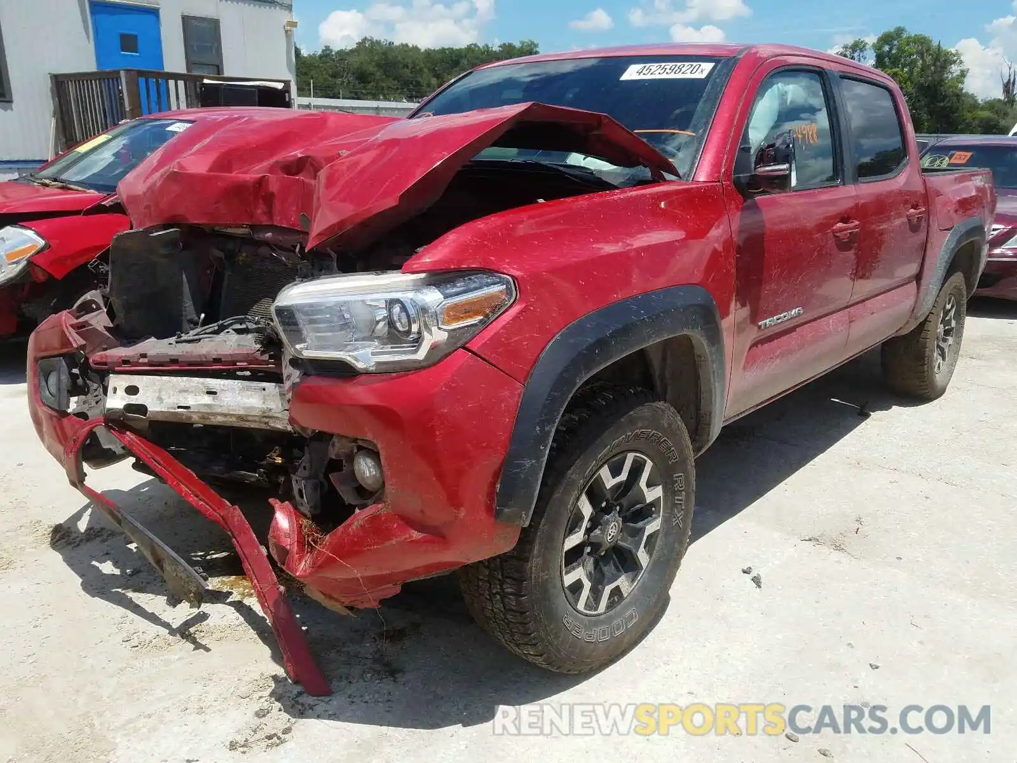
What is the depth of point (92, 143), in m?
6.63
